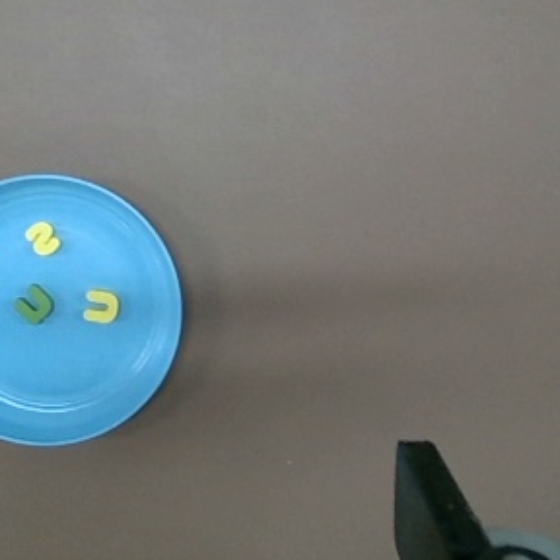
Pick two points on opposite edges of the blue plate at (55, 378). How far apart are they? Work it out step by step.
Physical size: about 19.7 cm
Edges: (44, 175), (44, 444)
Size in the image = 444 - 175 = 269 px
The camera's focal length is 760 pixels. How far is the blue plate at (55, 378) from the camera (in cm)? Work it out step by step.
Distance = focal length * physical size / size in the image = 760 * 19.7 / 269 = 55.7 cm
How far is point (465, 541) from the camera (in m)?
0.114
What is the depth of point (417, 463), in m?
0.138
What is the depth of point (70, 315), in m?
0.560
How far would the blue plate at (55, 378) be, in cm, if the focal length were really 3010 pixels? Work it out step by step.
Distance = focal length * physical size / size in the image = 3010 * 19.7 / 269 = 220.4 cm
